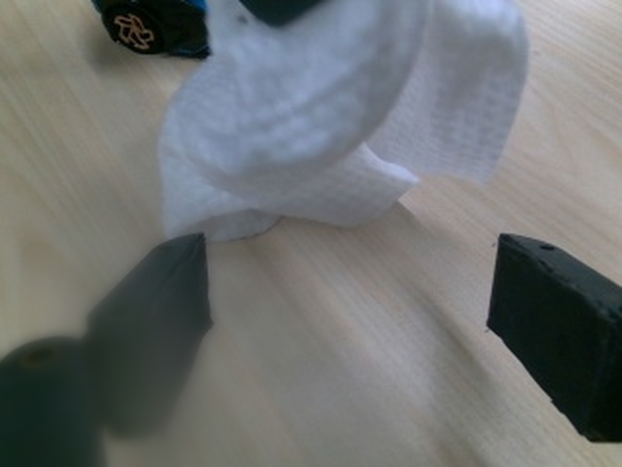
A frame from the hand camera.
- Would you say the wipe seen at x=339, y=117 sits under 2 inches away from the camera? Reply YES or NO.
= NO
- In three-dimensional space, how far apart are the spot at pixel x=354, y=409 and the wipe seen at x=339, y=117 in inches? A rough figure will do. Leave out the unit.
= 3
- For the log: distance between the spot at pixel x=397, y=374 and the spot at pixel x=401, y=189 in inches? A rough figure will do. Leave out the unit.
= 2
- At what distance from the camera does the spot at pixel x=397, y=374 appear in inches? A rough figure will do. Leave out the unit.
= 4
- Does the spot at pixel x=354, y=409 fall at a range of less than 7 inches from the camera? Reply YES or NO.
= YES
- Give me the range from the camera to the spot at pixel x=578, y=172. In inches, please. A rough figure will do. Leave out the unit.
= 6
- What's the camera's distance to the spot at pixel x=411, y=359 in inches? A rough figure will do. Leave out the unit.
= 5
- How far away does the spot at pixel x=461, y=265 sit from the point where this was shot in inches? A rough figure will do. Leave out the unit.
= 5
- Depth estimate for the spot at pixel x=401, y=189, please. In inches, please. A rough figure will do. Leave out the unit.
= 5
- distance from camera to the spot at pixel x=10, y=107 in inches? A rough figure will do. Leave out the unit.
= 7
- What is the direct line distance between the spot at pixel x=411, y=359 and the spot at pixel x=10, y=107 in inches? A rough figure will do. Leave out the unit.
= 7
